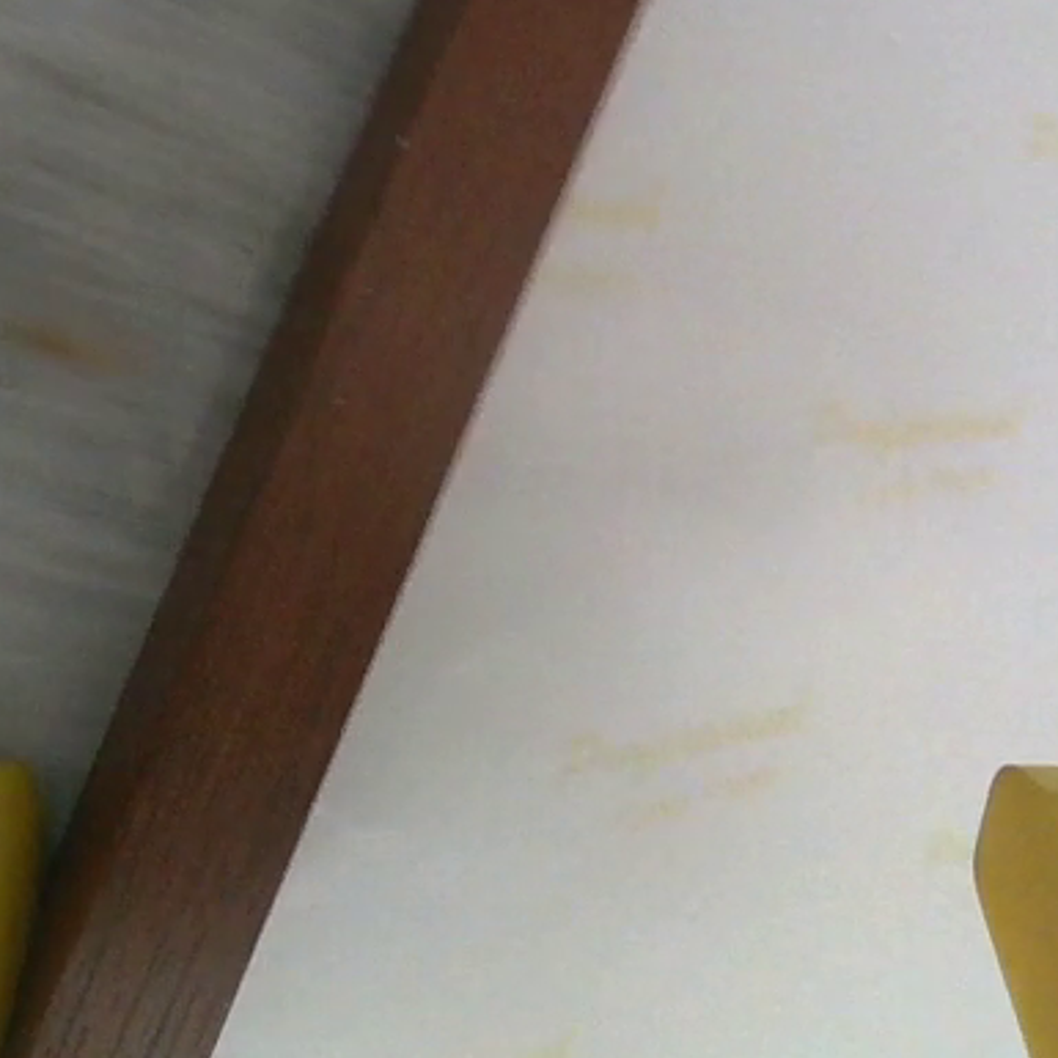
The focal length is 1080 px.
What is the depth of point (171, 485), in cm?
9.7
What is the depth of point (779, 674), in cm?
12.8
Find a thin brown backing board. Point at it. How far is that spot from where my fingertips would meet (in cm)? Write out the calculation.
Where the fingertips would meet: at (512, 827), depth ≈ 9.3 cm
Thin brown backing board: at (273, 614), depth ≈ 9.2 cm
Ahead = object depth − fingertip depth = 9.2 − 9.3 = -0.1 cm
Right of the fingertips ≈ -2.0 cm
Down from the fingertips ≈ -1.9 cm
Distance = √(ahead² + right² + down²) = √((-0.1)² + (-2.0)² + (-1.9)²) = 2.8 cm
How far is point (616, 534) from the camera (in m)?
0.116
